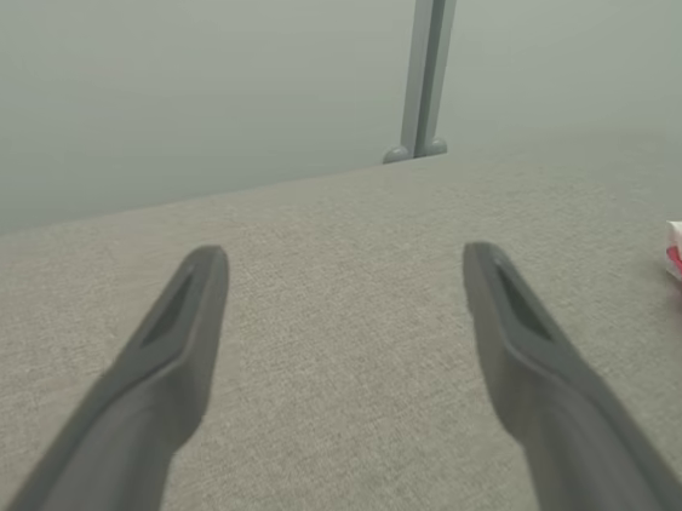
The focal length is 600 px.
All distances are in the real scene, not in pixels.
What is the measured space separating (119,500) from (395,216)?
0.998 ft

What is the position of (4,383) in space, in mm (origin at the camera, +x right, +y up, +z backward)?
(-125, -47, -231)

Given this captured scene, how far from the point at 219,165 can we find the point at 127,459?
628 mm

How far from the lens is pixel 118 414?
2.85 inches

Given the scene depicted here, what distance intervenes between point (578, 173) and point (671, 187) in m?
0.069

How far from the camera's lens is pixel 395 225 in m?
0.352

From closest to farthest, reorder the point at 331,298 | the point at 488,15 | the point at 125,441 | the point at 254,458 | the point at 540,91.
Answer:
the point at 125,441
the point at 254,458
the point at 331,298
the point at 488,15
the point at 540,91

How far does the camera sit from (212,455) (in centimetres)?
20.6

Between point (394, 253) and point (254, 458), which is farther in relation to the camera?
point (394, 253)

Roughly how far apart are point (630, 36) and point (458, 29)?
1.071ft

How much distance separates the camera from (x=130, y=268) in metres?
0.305

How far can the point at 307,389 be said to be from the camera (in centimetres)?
23.2

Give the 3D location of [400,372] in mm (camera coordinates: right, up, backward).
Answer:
(23, -45, -243)

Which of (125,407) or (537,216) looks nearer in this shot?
(125,407)

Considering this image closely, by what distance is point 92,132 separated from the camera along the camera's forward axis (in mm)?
582

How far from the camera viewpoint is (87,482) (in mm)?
65

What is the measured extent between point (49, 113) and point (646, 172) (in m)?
0.526

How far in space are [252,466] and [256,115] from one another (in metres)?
0.514

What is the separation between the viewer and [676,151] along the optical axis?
51.4cm

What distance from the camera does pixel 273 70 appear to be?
64.3 cm

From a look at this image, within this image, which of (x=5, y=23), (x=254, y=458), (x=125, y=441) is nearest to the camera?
(x=125, y=441)

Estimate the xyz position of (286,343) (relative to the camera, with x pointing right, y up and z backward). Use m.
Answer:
(-0.022, -0.036, -0.255)

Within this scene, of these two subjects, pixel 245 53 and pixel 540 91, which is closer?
pixel 245 53
